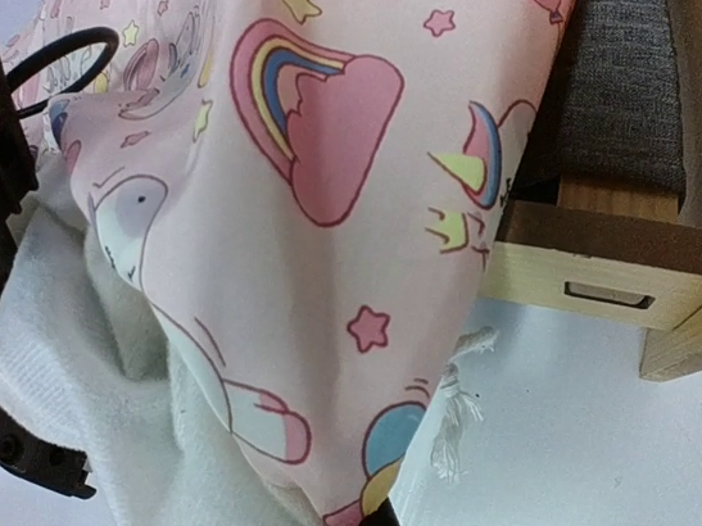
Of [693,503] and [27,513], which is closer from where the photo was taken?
[693,503]

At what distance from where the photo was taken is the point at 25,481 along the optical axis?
11.94 inches

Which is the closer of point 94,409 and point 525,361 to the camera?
point 94,409

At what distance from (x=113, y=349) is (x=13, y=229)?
0.152ft

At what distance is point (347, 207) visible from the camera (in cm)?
6.4

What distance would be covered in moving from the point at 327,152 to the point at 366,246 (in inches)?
0.60

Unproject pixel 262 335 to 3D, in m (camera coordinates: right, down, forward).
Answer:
(-0.012, 0.010, 0.059)

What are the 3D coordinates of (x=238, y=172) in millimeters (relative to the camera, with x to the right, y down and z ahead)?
(-16, -13, 59)

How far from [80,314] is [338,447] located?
0.058 metres

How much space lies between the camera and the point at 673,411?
12.8cm

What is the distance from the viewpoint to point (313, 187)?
0.207 ft

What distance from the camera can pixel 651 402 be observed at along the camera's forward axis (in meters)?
0.134

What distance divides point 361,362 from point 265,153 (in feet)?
0.109

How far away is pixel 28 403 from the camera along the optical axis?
71 mm

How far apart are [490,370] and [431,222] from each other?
0.397 ft

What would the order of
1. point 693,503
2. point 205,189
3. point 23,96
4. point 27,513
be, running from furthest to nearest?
point 27,513 > point 23,96 > point 693,503 > point 205,189

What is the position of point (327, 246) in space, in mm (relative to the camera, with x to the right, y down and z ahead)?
(-3, -2, 63)

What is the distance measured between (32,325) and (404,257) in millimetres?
74

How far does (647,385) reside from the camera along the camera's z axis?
136mm

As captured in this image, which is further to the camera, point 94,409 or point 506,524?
point 506,524

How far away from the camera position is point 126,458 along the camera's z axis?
0.066 metres

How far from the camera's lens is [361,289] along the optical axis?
64 millimetres

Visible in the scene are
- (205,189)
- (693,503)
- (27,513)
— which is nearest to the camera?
(205,189)
